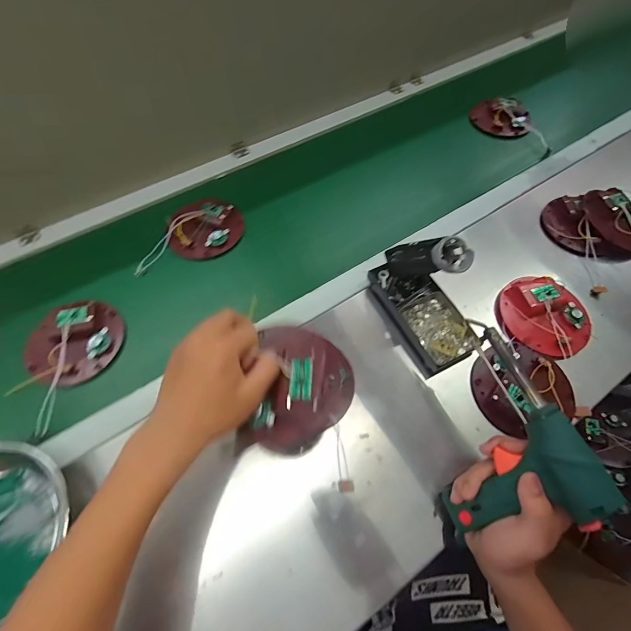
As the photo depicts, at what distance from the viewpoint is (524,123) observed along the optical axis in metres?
0.686

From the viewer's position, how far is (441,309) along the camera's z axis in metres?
0.467

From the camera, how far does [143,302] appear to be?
106.6 cm

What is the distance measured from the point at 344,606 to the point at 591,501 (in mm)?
658

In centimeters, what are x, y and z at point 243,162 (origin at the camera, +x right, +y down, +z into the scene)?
(-13.8, -29.4, 64.7)

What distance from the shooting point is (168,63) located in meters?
0.527

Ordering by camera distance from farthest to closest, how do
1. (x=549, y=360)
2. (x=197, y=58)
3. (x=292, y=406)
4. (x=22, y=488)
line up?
(x=197, y=58) → (x=549, y=360) → (x=22, y=488) → (x=292, y=406)

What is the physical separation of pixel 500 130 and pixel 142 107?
67.3 cm

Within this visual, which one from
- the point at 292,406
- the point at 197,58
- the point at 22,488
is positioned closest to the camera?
the point at 292,406

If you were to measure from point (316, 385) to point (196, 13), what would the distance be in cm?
57.2

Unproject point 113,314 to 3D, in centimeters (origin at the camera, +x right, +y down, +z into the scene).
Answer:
(-28.2, -0.2, 47.0)

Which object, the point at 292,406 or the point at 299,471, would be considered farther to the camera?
the point at 299,471

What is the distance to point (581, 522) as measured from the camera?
0.283 m

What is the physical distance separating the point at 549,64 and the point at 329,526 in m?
1.204

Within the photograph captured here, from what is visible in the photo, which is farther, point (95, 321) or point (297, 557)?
point (297, 557)

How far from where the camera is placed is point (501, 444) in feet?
1.085

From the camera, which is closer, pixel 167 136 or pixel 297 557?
pixel 167 136

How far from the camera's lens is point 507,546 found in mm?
303

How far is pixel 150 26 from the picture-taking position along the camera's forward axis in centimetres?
50.1

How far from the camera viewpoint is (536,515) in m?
0.288

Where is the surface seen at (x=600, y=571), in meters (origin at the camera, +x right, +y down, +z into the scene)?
(0.581, 0.522, 0.685)

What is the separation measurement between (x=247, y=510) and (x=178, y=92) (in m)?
0.840

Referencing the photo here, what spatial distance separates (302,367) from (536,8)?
127.2cm
